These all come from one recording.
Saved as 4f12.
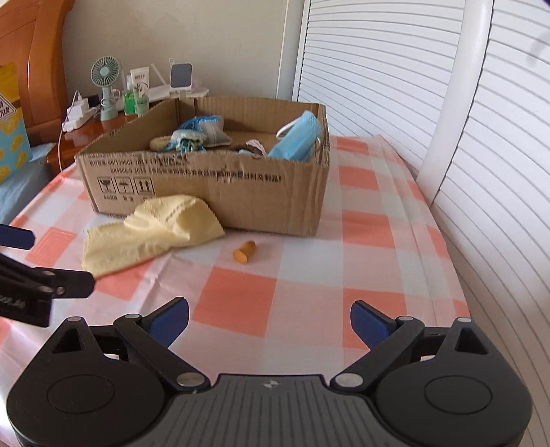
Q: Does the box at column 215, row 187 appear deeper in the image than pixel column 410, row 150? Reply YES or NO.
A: NO
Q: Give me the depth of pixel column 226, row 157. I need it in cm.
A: 20.5
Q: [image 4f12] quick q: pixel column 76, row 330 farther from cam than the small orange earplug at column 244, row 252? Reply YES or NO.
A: NO
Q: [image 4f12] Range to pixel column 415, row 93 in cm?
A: 41.0
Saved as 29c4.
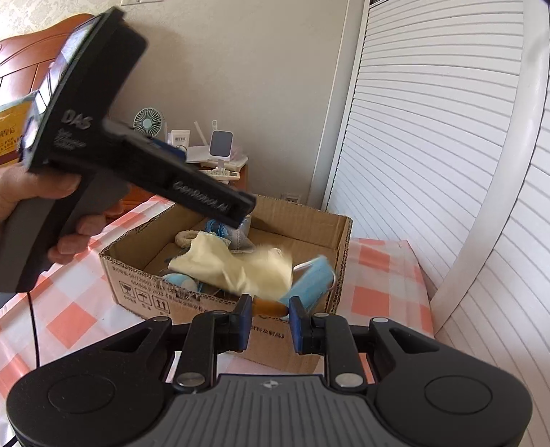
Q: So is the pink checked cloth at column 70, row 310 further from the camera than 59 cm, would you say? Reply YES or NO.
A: NO
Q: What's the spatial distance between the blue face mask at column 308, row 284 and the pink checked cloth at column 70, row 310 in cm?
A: 29.8
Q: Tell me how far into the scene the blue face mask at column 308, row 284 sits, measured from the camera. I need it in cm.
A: 24.6
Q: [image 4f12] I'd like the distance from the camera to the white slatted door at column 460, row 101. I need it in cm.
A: 28.3
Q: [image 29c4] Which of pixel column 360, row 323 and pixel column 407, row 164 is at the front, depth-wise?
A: pixel column 360, row 323
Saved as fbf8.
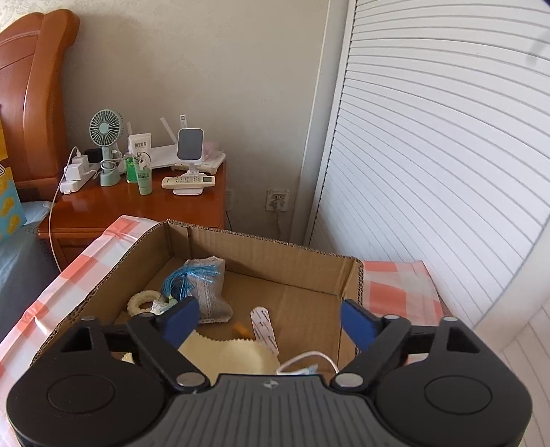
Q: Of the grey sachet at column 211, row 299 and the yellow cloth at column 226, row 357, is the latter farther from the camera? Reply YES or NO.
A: NO
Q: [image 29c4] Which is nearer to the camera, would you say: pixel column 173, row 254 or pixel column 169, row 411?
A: pixel column 169, row 411
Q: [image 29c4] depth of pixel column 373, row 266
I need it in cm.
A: 42.5
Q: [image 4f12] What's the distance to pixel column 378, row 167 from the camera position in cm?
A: 39.7
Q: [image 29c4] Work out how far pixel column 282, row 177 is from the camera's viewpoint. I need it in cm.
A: 109.0
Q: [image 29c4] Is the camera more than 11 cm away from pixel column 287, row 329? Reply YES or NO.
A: YES
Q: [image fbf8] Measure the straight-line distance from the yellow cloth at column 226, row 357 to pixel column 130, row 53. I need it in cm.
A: 87.3
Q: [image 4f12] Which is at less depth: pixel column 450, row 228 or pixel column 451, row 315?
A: pixel column 451, row 315
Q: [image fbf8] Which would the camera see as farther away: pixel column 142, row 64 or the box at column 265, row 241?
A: pixel column 142, row 64
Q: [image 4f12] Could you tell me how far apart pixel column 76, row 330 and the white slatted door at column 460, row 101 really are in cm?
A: 44.5
